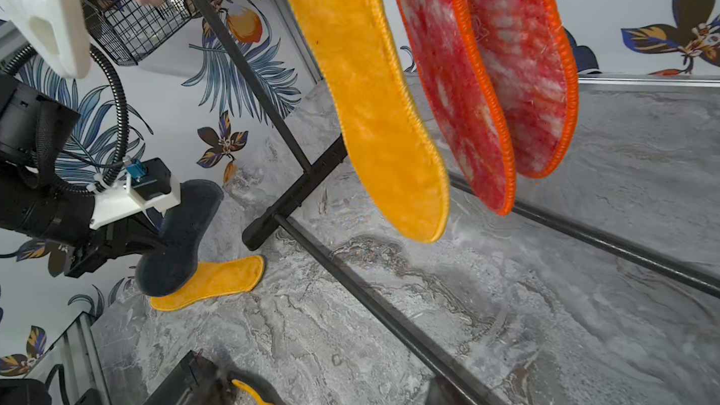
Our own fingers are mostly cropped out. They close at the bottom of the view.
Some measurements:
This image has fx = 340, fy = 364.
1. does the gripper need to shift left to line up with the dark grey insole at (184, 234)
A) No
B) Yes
B
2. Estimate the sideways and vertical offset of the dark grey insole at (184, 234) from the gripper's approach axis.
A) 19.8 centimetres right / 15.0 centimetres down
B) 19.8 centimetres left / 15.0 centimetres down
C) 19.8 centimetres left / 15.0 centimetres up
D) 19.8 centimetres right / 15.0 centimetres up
B
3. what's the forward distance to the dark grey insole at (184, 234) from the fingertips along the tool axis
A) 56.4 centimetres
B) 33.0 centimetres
B
